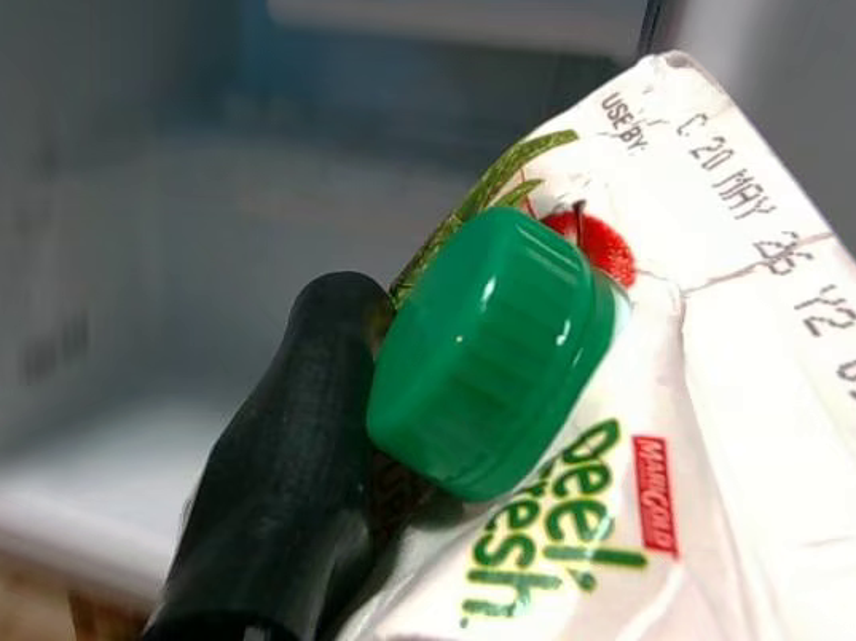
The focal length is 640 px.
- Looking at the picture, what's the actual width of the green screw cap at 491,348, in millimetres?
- Around 22 mm
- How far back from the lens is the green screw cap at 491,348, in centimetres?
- Around 6.0 cm
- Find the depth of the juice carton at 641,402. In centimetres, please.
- Around 6.1 cm
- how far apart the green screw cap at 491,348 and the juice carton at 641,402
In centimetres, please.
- Around 1.5 cm
